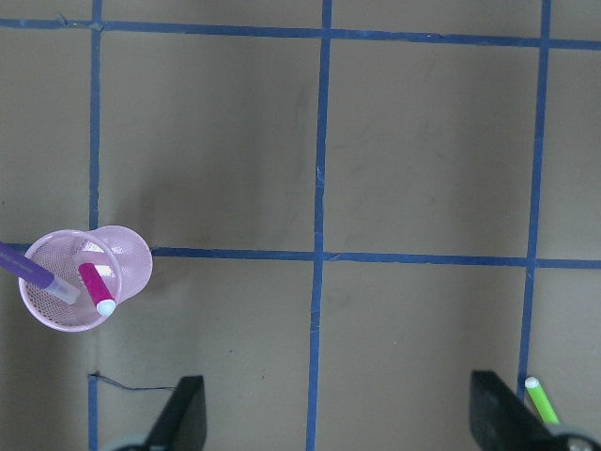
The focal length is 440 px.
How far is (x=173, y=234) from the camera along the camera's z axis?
1.570 feet

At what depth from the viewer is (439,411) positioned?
1.648 feet

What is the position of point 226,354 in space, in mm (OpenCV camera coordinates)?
(-84, 144, 492)

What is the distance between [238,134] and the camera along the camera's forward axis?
0.47 meters

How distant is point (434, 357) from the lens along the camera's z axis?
1.628 ft

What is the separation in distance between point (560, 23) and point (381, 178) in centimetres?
25.1

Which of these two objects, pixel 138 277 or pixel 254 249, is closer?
pixel 138 277

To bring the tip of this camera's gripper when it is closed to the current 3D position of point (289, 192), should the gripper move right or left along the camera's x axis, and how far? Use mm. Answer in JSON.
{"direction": "left", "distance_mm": 25}

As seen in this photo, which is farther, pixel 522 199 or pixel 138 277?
pixel 522 199

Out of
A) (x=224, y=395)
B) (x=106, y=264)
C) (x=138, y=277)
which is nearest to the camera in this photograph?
(x=138, y=277)

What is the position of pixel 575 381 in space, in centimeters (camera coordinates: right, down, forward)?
(31.5, 17.8, 50.0)

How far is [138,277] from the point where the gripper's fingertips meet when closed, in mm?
328

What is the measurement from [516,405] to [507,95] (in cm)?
43.1

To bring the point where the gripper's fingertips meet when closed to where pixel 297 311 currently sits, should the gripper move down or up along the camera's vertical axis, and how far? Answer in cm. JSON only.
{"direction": "down", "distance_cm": 3.7}

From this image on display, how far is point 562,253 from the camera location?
0.49m

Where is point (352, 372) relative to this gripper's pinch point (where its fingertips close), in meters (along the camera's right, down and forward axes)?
(0.046, 0.108, 0.336)

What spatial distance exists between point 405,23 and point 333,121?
0.13 metres

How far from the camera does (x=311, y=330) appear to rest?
491 millimetres

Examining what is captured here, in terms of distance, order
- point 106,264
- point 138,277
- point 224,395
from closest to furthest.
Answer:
point 138,277 < point 106,264 < point 224,395

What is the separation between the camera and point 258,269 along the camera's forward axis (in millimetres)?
484

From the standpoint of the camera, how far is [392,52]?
1.520 ft

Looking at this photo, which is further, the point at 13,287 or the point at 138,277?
the point at 13,287

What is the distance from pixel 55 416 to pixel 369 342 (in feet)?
1.21

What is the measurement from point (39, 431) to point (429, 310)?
466 mm

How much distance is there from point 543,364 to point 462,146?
0.27 meters

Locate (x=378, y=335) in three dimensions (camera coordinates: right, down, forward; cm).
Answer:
(8.7, 12.3, 49.3)

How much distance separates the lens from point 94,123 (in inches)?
18.34
